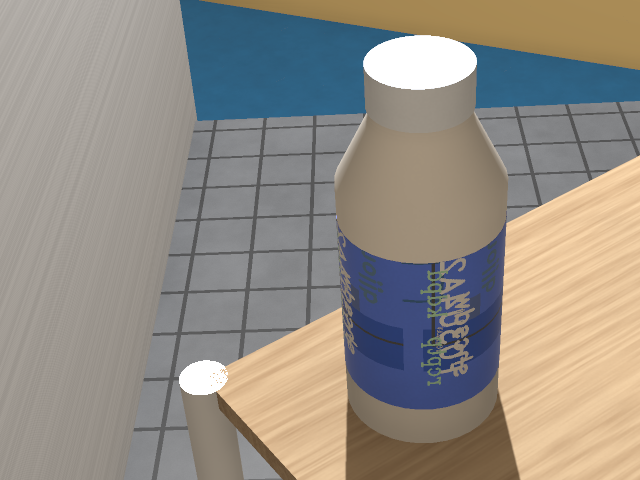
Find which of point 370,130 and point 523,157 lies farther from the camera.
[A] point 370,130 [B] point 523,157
B

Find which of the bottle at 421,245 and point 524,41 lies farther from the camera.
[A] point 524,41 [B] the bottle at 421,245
A

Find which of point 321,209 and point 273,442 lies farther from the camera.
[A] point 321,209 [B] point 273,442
A

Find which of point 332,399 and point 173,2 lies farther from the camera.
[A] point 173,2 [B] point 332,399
A

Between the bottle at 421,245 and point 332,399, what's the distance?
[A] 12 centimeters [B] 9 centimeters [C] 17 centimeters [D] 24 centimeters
B

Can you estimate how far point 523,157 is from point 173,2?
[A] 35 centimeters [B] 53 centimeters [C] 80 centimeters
A

